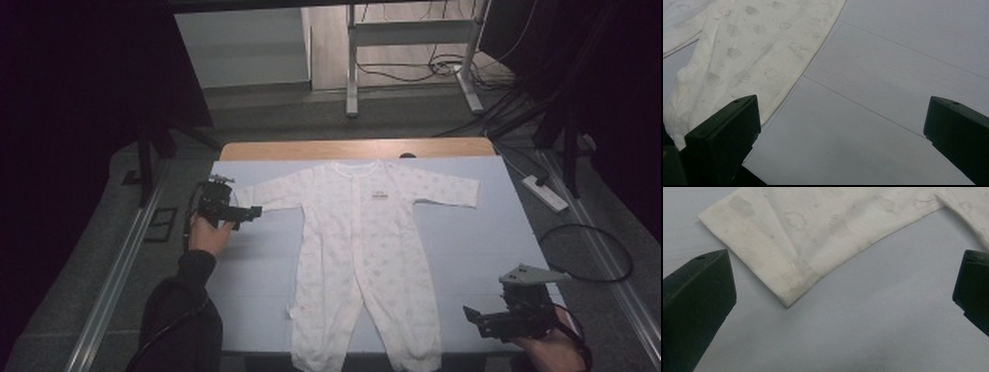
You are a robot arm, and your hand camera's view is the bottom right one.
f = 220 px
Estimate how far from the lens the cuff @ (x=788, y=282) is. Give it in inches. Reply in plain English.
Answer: It's 6 inches away.
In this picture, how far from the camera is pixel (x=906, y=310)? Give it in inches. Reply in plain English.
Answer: The depth is 6 inches.
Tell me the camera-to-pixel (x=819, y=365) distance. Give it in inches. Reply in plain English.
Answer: Pixel (x=819, y=365) sits about 5 inches away.
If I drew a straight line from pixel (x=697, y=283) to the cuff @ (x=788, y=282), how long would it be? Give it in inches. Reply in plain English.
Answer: Approximately 3 inches.
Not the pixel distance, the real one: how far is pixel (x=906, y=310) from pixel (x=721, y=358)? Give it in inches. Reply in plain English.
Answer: approx 5 inches
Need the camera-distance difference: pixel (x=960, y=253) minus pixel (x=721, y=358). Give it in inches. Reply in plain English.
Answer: Just about 2 inches.
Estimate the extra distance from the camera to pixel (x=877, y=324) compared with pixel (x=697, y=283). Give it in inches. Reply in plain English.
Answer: Something like 3 inches.
